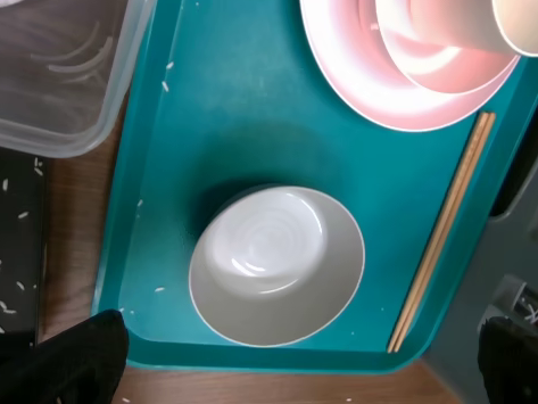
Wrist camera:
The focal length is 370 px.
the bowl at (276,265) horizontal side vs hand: left
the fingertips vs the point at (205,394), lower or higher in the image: higher
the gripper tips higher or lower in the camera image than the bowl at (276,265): lower
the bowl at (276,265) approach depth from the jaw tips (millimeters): 171
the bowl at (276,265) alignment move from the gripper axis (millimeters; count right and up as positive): (-22, -104)
